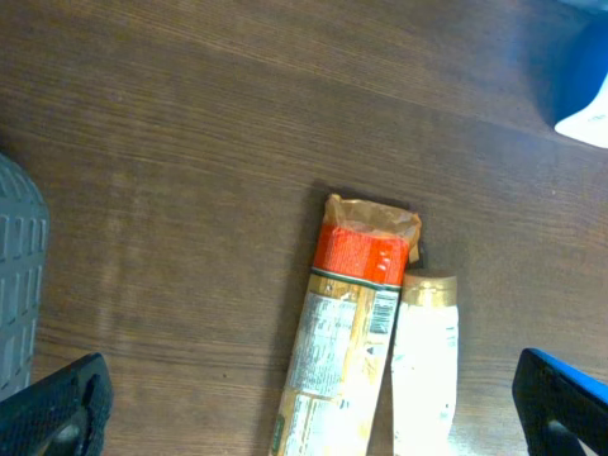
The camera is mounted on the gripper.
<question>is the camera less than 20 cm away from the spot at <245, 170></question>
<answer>nope</answer>
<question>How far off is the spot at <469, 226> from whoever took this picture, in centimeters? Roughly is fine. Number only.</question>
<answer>41</answer>
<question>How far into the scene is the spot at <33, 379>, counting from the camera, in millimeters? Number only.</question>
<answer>328</answer>
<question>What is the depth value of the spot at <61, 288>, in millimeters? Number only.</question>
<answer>332</answer>
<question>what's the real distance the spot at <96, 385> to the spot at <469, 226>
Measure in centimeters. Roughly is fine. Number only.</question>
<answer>38</answer>
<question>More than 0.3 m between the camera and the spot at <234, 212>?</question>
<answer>yep</answer>
